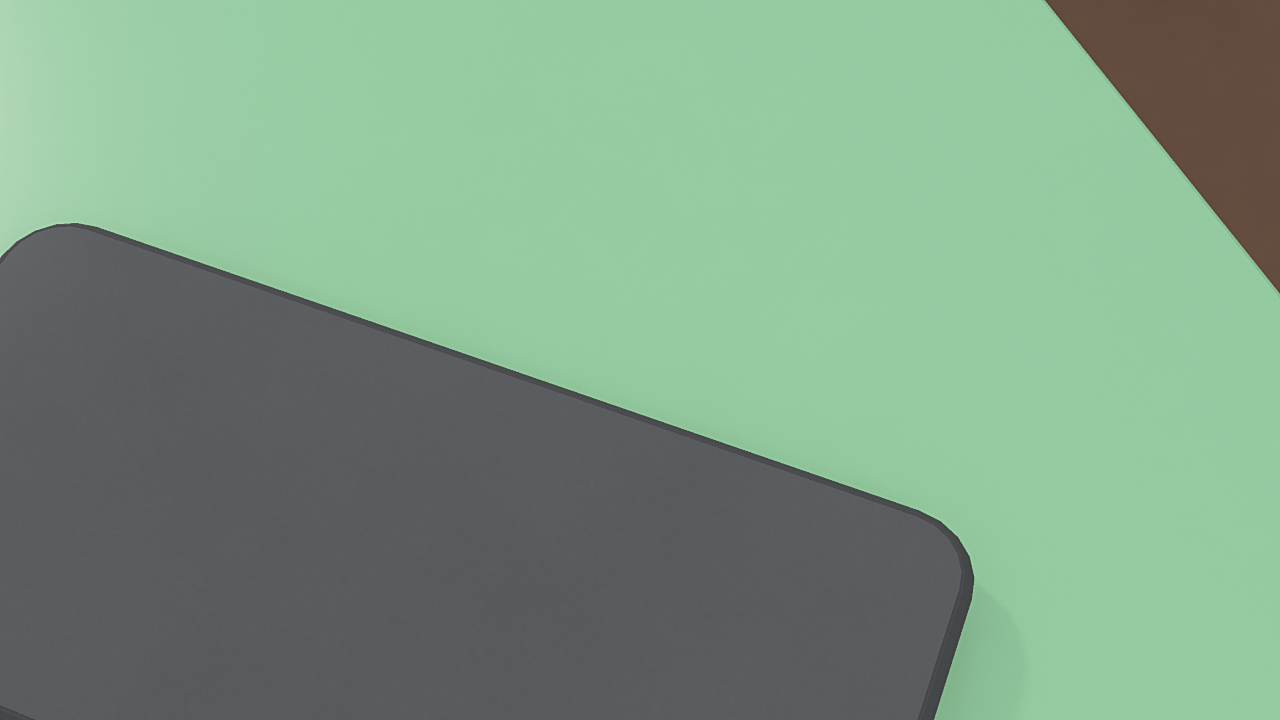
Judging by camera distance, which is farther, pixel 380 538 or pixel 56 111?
pixel 56 111

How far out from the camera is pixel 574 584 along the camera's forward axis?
0.213m

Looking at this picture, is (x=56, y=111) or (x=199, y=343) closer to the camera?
(x=199, y=343)

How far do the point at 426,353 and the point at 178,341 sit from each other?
1.41 inches

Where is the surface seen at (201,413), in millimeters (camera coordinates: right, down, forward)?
(-61, 7, 227)

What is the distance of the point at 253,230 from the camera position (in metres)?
0.255

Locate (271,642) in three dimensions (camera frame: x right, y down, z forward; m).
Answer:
(-0.047, 0.036, 0.209)

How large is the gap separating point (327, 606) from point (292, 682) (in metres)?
0.011

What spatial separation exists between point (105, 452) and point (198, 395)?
1.5 centimetres

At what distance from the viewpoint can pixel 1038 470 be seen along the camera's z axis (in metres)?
0.232

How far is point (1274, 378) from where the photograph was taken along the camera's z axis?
24.1 cm

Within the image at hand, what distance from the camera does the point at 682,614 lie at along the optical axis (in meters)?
0.211

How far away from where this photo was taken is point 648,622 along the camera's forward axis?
0.690ft

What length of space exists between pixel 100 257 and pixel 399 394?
5.2 centimetres

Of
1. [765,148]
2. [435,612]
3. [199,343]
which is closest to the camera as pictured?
[435,612]

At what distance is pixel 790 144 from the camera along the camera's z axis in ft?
0.871

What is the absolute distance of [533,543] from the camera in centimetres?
21.7

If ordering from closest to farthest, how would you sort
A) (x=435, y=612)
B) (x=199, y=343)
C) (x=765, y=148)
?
1. (x=435, y=612)
2. (x=199, y=343)
3. (x=765, y=148)

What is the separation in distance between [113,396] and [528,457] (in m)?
0.059

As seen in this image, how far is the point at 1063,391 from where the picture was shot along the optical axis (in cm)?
24.0

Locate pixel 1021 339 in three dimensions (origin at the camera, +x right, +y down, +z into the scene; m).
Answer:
(0.057, -0.003, 0.245)

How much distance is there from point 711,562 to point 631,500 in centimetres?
1.4
